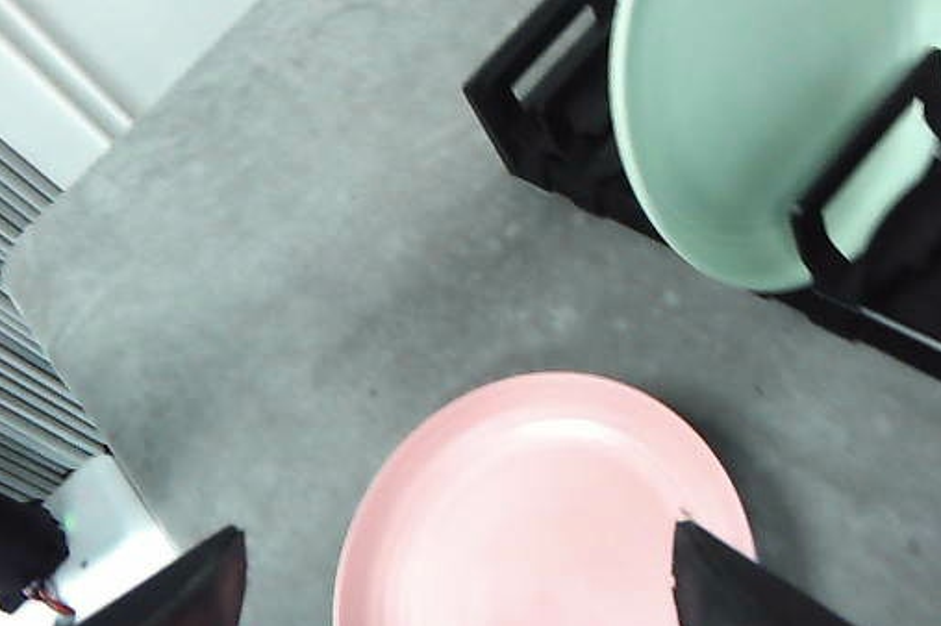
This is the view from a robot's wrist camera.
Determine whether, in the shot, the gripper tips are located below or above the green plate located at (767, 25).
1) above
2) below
2
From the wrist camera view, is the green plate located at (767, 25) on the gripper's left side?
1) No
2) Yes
1
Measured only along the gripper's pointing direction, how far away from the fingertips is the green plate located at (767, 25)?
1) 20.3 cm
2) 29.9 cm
2
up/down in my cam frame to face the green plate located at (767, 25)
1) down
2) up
2
